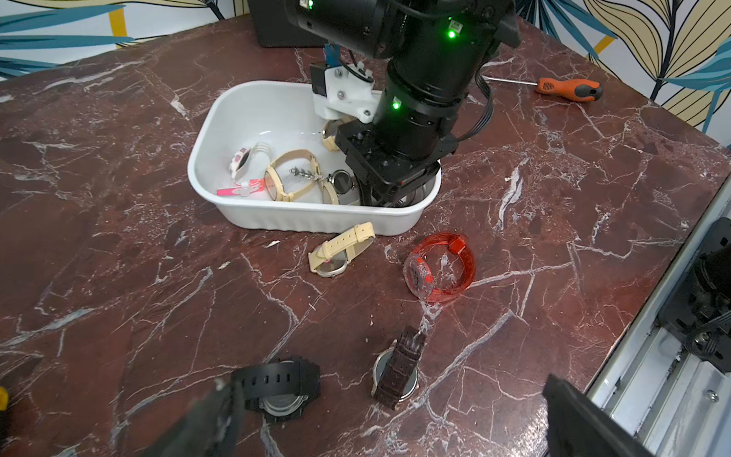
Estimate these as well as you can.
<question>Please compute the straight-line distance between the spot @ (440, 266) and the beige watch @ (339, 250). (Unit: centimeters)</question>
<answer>Approx. 11.3 cm</answer>
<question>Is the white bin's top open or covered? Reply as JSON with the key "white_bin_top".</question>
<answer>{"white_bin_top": "open"}</answer>
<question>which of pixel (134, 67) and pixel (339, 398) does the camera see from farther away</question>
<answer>Pixel (134, 67)</answer>
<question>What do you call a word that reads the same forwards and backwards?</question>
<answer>A palindrome</answer>
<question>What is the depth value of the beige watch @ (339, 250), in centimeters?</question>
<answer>Approx. 30.6 cm</answer>
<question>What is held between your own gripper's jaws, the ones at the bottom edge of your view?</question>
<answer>Nothing</answer>
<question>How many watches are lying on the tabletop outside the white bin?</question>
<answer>Four watches are lying on the tabletop outside the bin.</answer>
